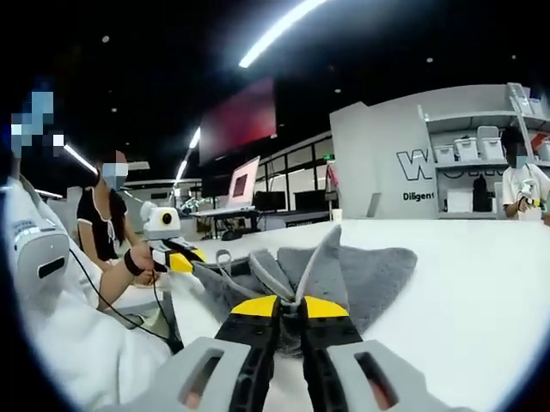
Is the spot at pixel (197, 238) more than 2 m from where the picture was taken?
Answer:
yep
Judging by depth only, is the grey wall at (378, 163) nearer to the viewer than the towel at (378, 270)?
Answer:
nope
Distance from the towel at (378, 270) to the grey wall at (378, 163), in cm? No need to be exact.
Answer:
283 cm
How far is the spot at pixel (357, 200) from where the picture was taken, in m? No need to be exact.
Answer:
2.74 m
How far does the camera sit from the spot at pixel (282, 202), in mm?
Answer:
3516 mm
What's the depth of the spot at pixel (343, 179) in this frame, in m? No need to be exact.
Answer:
2.90 m
